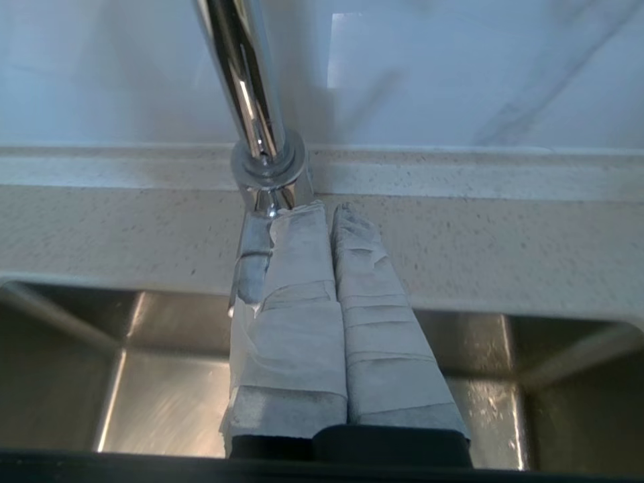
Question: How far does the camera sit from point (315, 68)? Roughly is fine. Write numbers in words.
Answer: Two hundred sixty-one millimetres.

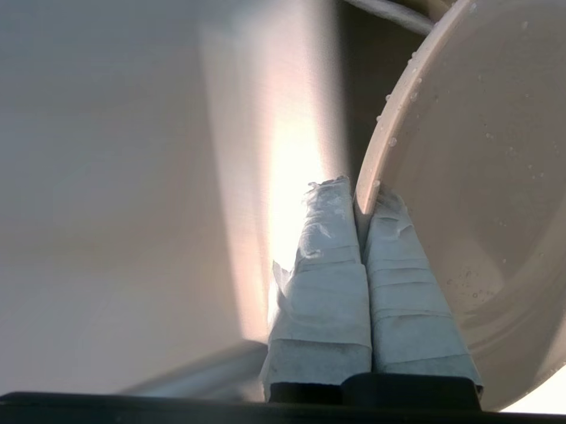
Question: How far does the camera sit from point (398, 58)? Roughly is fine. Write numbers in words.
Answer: Four hundred ninety-five millimetres.

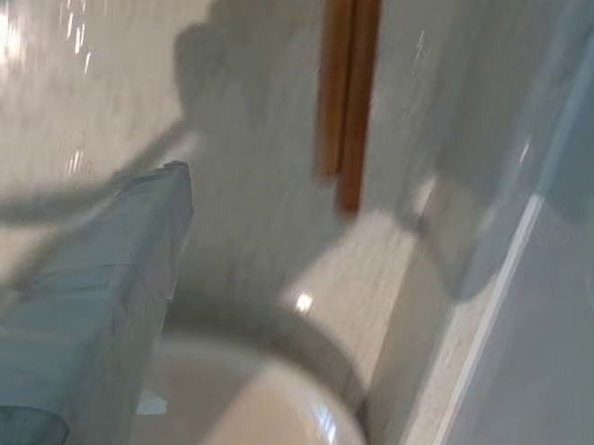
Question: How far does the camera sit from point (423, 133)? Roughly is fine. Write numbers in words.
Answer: Two hundred twenty-one millimetres.

